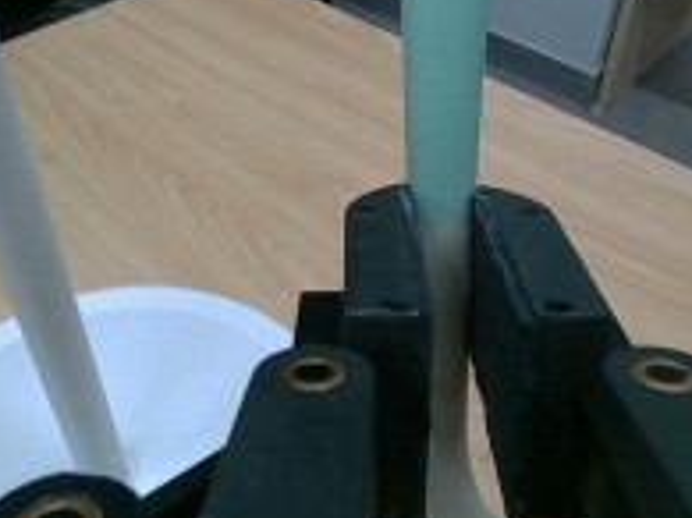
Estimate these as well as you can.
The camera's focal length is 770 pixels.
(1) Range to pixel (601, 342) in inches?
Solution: 3.0 inches
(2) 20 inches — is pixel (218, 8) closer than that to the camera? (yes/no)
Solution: no
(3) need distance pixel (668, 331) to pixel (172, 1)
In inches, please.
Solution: 18.9 inches
